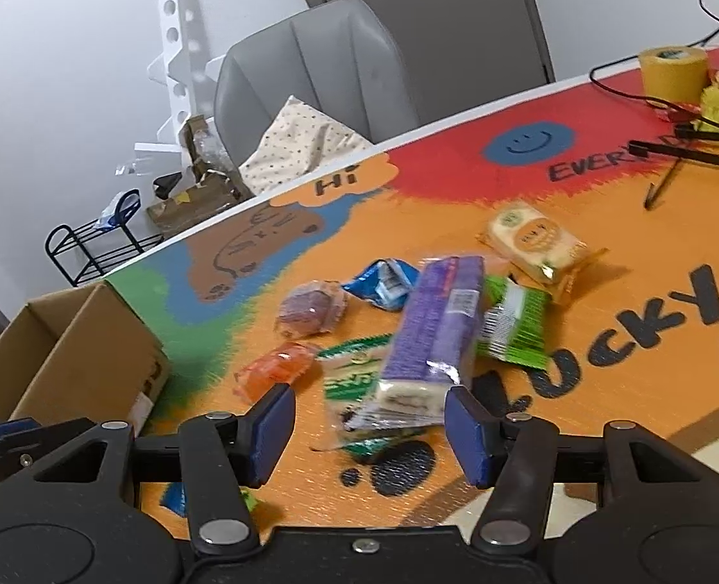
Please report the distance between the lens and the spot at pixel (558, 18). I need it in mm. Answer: 1480
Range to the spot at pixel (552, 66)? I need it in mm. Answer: 1804
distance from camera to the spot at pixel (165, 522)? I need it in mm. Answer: 271
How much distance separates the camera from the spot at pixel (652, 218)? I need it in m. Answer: 0.300
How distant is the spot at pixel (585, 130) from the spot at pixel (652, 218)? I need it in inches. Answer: 6.5
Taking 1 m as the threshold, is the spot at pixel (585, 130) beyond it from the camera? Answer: nope
